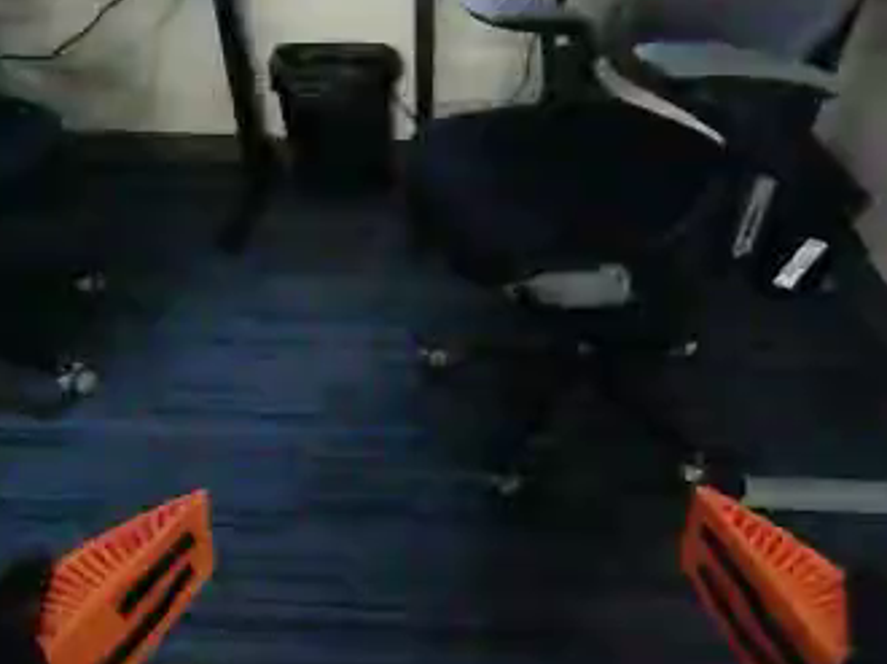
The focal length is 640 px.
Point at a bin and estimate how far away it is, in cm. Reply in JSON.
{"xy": [334, 114], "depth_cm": 195.2}
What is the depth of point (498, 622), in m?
1.026
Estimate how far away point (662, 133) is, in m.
1.129
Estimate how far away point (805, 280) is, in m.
1.659
